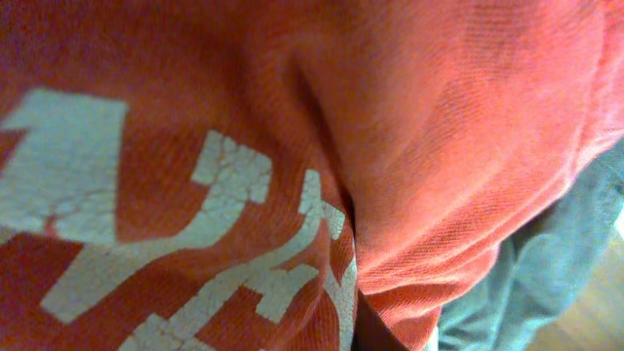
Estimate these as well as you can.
Going 3 centimetres along the direction the fingers point: short of the grey garment at pixel 546,283 still?

Yes

In this picture, the grey garment at pixel 546,283 is left of the gripper or right?

Right

